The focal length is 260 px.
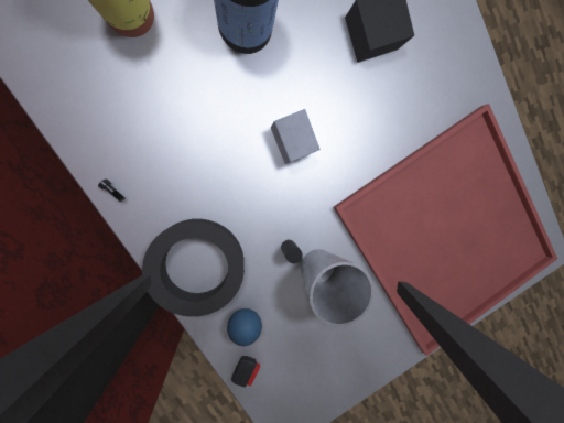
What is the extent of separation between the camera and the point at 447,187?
36.3 centimetres

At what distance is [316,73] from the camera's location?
0.321m

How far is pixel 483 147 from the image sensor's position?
36.3 centimetres

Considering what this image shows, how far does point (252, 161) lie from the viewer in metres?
0.322

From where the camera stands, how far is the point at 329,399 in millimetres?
378

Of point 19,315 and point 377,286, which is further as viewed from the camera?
point 19,315

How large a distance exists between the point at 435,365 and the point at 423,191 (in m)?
1.332

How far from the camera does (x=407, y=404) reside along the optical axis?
128.5cm

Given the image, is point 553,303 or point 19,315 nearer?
point 19,315

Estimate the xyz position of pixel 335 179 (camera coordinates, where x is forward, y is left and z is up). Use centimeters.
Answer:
(34.0, -6.9, 4.2)

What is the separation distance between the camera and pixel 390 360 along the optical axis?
1.265 ft

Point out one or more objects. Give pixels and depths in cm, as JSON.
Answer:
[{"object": "cup", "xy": [336, 288], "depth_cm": 32.6}, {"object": "bolt", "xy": [110, 190], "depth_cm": 29.3}, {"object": "block", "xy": [294, 136], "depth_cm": 28.8}, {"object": "ball", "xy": [243, 327], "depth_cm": 30.3}, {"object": "plug", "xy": [246, 371], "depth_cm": 34.1}, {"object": "cylinder", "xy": [291, 251], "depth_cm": 30.3}]

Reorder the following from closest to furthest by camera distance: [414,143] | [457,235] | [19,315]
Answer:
[414,143], [457,235], [19,315]

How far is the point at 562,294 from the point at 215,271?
6.122ft

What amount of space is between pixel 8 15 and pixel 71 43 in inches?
2.37

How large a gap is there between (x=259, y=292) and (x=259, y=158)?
0.567 ft

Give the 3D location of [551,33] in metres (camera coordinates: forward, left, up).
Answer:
(1.164, -1.194, 0.789)

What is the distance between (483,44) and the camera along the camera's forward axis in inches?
13.72
